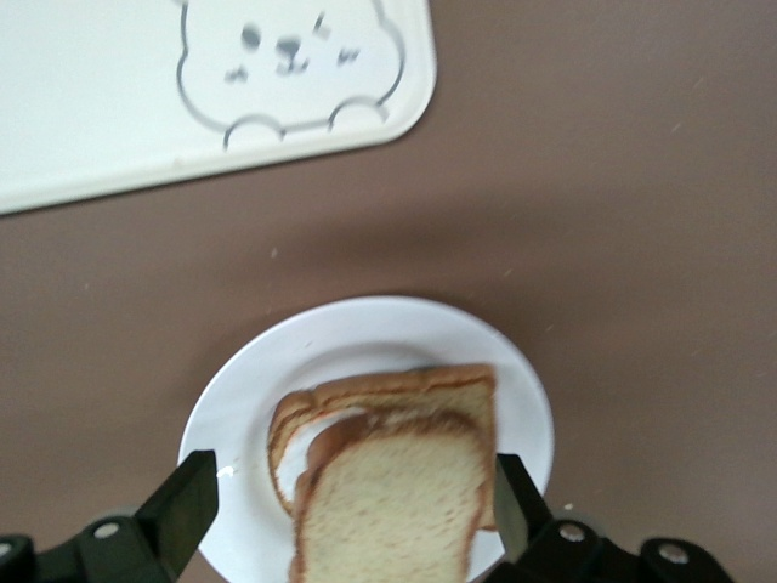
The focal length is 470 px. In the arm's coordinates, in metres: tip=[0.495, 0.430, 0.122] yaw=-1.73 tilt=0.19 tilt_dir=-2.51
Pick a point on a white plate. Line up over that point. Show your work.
White plate: pixel (362, 334)
Going straight down, the gripper lands at: (343, 350)
Gap right in the picture ≈ 0.012 m
Gap up in the picture ≈ 0.010 m
Picture right, in the arm's axes = (cos(yaw), sin(yaw)) = (cos(-1.73), sin(-1.73)) = (-0.159, -0.987)
Picture up, in the arm's axes = (-sin(yaw), cos(yaw)) = (0.987, -0.159)
Move = gap right × picture right + gap up × picture up = 0.012 × (-0.159, -0.987) + 0.010 × (0.987, -0.159) = (0.008, -0.013) m
New position = tip + move = (0.495, 0.430) + (0.008, -0.013) = (0.503, 0.417) m
Distance to move = √(0.008² + (-0.013)²) = 0.015 m
Lined up before the move (within 0.02 m)? 0.015 < 0.02, so yes
